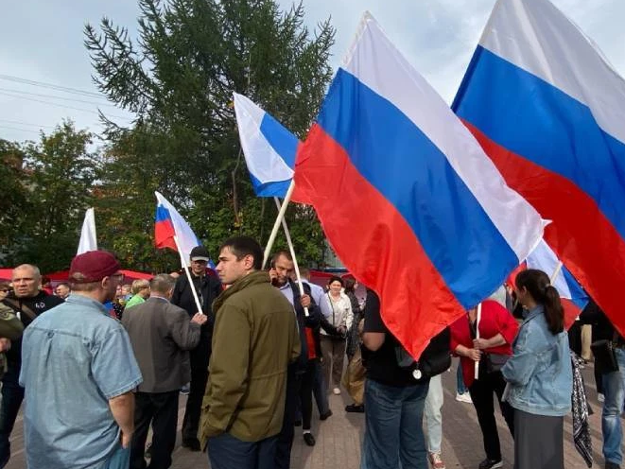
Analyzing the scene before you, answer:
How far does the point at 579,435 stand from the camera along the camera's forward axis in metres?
3.94

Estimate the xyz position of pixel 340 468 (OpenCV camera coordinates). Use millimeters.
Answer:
(297, 2354, 5120)

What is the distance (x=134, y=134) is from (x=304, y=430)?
17.4 m

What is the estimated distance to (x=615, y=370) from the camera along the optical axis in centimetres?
485

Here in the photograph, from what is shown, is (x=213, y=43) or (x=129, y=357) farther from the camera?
(x=213, y=43)

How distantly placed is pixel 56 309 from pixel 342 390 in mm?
6658

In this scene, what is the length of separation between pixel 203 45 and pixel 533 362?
19.7 meters

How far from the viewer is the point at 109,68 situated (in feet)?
70.1

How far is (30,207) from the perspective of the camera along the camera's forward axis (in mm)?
30927

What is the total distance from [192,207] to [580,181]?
64.5 feet

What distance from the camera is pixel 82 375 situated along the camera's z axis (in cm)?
275

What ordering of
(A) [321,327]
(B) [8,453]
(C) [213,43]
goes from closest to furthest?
1. (B) [8,453]
2. (A) [321,327]
3. (C) [213,43]

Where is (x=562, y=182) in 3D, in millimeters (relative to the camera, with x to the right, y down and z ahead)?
(1641, -344, 3140)

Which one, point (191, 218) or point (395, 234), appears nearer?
point (395, 234)

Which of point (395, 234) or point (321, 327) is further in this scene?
point (321, 327)

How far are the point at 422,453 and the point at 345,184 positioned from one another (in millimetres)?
1980

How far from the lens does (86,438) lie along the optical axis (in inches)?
110

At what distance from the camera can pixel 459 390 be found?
809cm

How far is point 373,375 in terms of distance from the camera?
11.3ft

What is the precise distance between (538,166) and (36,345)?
3149 mm

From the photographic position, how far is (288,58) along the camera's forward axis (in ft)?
69.0

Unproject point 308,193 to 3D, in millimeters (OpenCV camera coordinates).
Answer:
(-20, -275, 3323)

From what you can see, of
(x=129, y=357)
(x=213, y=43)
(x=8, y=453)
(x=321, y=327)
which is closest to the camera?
(x=129, y=357)
